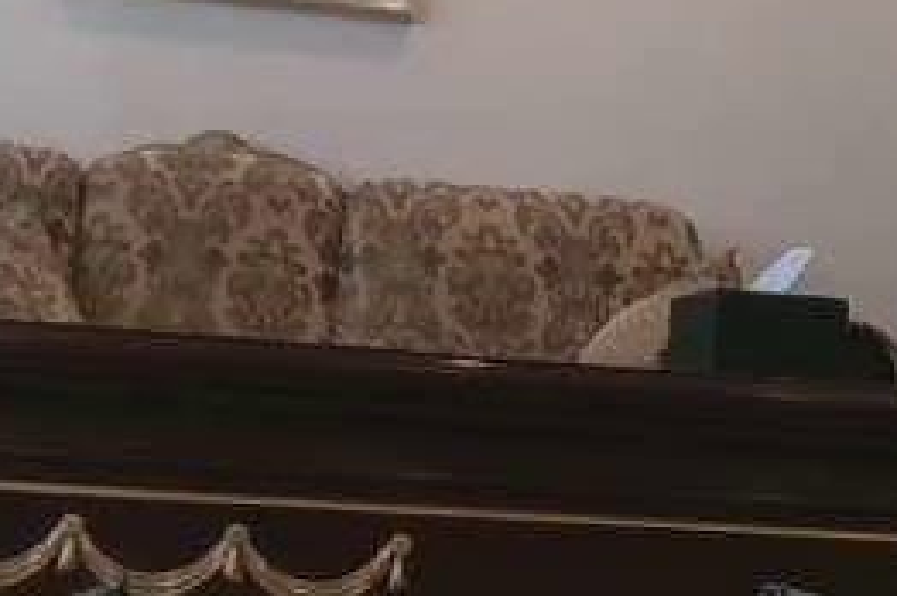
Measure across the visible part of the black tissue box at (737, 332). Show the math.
Actual span ≈ 15.9 cm
Opposite edges: (670, 329), (855, 338)
Span in the image = sqrt((855 - 670)^2 + (338 - 329)^2) = 185 px
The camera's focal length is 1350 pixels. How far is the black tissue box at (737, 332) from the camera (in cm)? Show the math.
Depth = focal length * actual span / span in the image = 1350 * 15.9 / 185 = 116.0 cm
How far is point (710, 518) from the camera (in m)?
0.928
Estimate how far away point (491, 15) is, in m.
3.089
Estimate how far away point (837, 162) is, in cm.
316.9
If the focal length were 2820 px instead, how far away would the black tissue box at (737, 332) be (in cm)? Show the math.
Depth = focal length * actual span / span in the image = 2820 * 15.9 / 185 = 242.4 cm
